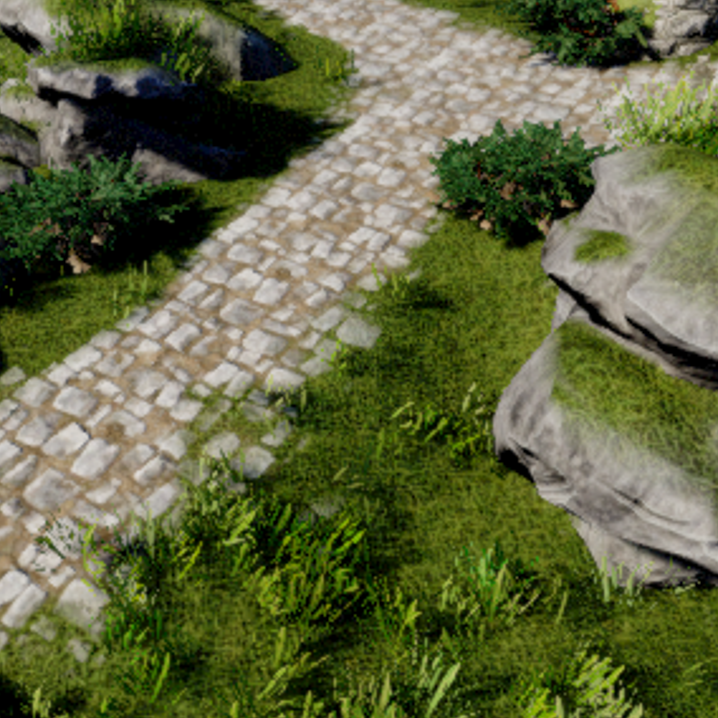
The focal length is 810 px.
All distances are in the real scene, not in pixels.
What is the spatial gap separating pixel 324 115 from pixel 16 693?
8766 mm

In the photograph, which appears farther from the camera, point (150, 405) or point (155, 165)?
point (155, 165)

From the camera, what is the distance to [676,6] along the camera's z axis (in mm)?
13096

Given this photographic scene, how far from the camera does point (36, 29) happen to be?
11278mm

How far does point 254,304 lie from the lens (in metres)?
8.41

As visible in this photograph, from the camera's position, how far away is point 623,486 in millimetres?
5811

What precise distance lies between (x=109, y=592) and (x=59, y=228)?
431 centimetres

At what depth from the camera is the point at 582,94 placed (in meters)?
12.4

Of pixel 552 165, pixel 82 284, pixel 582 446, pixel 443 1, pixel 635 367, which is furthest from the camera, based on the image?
pixel 443 1

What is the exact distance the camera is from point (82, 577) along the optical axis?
5.92 m

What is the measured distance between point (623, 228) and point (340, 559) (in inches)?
136

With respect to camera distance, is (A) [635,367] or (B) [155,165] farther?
(B) [155,165]

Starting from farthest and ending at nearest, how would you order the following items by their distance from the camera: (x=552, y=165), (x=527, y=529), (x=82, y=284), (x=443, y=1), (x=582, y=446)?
(x=443, y=1), (x=552, y=165), (x=82, y=284), (x=527, y=529), (x=582, y=446)

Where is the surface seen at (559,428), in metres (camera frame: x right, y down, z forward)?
(1.33, 0.48, 5.97)

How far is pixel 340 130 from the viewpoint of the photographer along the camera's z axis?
11279mm

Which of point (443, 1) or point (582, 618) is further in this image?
point (443, 1)

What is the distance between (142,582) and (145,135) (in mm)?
5859

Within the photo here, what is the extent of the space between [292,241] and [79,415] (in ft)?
11.1

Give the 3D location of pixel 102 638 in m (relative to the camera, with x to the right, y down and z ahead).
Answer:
(-1.85, 2.00, 5.60)

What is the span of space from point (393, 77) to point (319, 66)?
1146mm

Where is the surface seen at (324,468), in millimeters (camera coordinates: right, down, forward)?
(-343, 947, 7070)

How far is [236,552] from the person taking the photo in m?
6.06

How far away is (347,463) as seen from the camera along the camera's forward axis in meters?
7.19
